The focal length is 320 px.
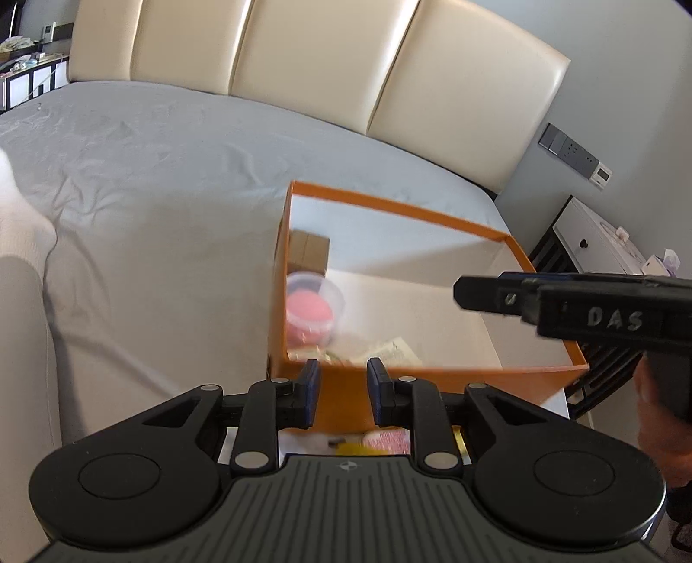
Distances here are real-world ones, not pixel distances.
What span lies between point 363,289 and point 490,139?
2.313 ft

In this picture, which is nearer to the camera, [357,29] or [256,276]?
[256,276]

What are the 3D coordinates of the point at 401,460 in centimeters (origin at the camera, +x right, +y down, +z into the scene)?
(1.1, 3.7, 6.1)

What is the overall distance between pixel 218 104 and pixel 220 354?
0.802m

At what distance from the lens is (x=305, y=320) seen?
275mm

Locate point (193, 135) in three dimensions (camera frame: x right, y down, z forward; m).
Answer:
(-0.332, -0.322, 0.581)

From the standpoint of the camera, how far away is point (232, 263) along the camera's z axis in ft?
1.191

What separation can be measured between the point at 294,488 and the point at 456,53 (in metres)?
0.946

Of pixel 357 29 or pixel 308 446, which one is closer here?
pixel 308 446

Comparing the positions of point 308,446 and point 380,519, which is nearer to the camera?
point 380,519

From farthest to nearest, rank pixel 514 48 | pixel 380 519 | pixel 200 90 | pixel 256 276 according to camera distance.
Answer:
1. pixel 200 90
2. pixel 514 48
3. pixel 256 276
4. pixel 380 519

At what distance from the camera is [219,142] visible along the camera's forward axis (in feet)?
1.911

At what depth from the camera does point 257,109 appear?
31.23 inches

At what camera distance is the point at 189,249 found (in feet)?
1.167

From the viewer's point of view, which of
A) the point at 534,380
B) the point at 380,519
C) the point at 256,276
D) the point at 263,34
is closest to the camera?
the point at 380,519

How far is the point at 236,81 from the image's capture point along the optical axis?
0.799 metres

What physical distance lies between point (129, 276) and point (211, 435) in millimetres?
306

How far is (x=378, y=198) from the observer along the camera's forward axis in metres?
0.334

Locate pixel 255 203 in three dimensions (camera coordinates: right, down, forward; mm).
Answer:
(-140, -124, 464)

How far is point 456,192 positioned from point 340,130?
1.210ft

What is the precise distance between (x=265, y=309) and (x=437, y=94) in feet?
2.514

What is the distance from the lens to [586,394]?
32.69 inches

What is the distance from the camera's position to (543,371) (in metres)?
0.219
